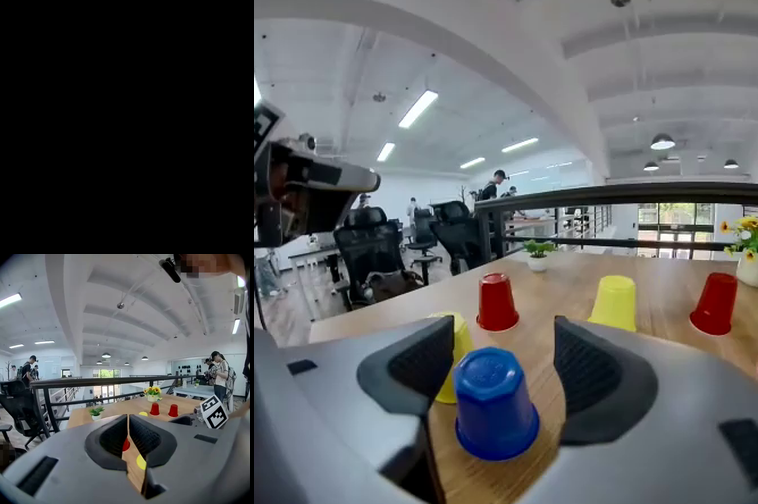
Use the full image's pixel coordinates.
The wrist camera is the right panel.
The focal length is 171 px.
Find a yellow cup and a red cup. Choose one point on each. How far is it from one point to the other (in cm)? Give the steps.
Yellow cup: pixel (462, 337), depth ~ 14.2 cm
Red cup: pixel (498, 303), depth ~ 25.0 cm
Difference in the image plane ~ 3.2 cm
Depth difference = 25.0 - 14.2 = 10.8 cm
Straight-line distance = sqrt(difference in the image plane**2 + depth difference**2) = sqrt(3.2**2 + 10.8**2) = 11.3 cm
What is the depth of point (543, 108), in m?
1.742
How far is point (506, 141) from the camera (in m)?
5.206
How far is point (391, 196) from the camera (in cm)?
484.3
